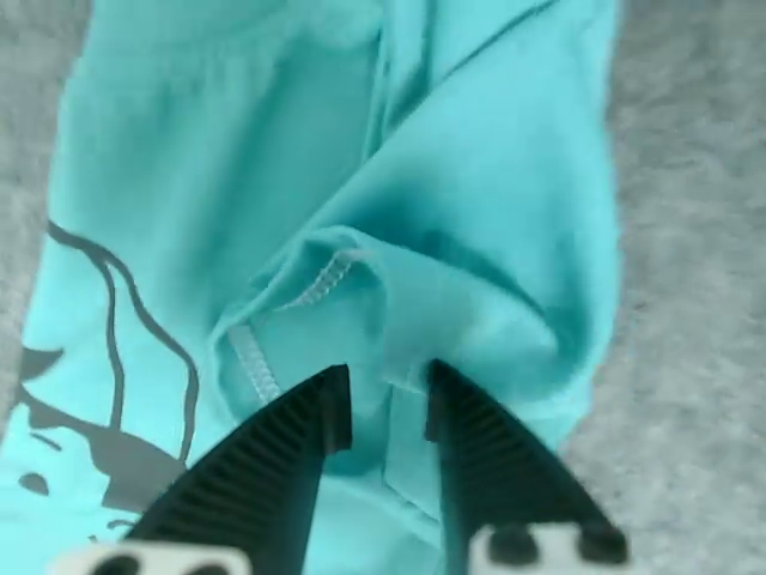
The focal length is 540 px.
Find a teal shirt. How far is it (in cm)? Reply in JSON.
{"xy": [479, 181], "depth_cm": 10.6}
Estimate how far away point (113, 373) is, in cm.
14.7
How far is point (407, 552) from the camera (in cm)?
15.4
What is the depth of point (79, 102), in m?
0.12
